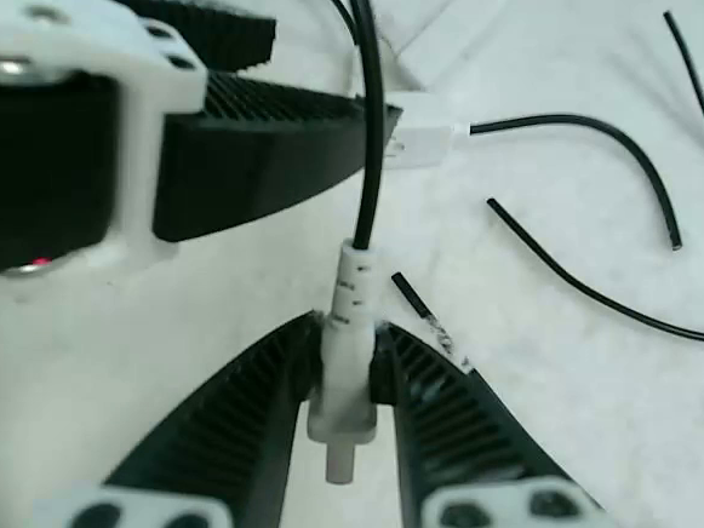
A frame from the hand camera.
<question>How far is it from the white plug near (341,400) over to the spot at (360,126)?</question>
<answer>Roughly 62 millimeters.</answer>
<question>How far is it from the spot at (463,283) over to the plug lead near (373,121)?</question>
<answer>Roughly 142 millimeters.</answer>
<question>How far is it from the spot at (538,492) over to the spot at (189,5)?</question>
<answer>Roughly 125 millimeters.</answer>
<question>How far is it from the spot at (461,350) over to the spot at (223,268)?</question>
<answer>Roughly 113 millimeters.</answer>
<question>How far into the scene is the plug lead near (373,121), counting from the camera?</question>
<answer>I'd say 112 millimeters.</answer>
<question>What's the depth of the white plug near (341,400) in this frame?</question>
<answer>Roughly 127 millimeters from the viewpoint.</answer>
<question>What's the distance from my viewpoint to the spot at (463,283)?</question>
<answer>Roughly 242 millimeters from the viewpoint.</answer>
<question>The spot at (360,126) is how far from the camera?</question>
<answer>It's 120 millimeters away.</answer>
